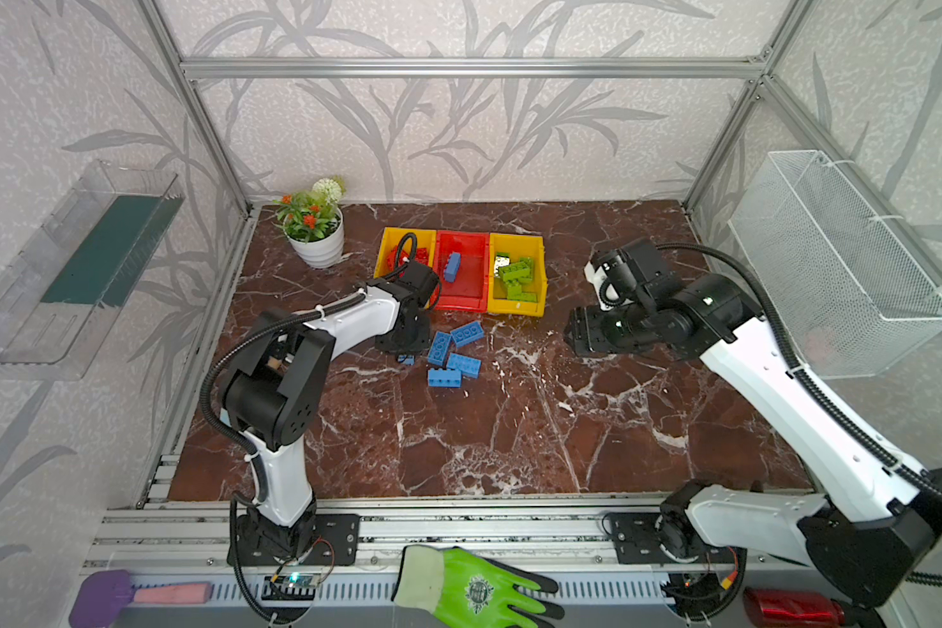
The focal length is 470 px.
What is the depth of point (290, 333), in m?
0.541
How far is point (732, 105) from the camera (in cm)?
104.7
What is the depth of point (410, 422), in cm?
87.5
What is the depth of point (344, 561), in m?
0.729
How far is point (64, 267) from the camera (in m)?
0.691
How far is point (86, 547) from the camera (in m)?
0.746
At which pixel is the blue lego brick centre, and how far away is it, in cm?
(468, 366), 93.3 cm
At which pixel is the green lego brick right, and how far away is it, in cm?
(515, 293), 102.8 cm
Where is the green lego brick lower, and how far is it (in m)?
(517, 274), 1.043 m
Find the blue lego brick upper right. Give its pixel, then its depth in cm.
(469, 334), 96.7 cm
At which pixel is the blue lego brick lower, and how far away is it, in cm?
(438, 378), 90.4 cm
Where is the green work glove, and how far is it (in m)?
(427, 575), 0.711 m
